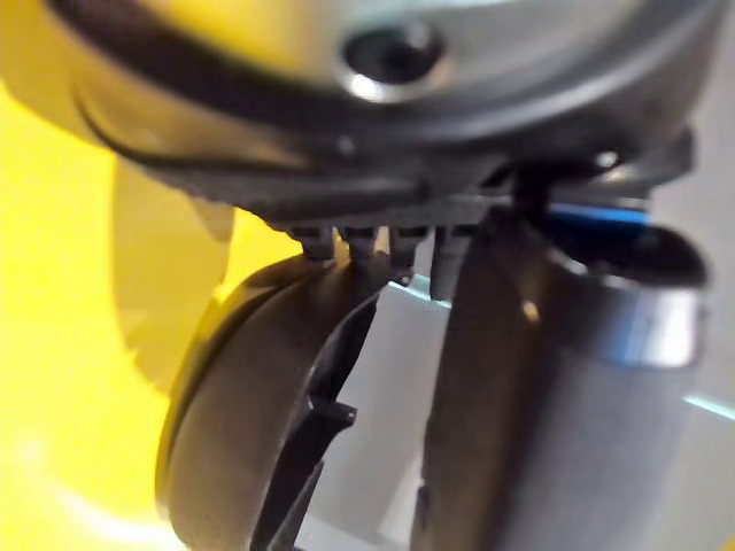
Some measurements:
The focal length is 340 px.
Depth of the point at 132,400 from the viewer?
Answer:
4.1 inches.
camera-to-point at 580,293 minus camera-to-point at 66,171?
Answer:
-1.0 inches.
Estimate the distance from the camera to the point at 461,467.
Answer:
2.4 inches.
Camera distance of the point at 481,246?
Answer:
2.3 inches.
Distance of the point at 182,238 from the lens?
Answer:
4.1 inches.
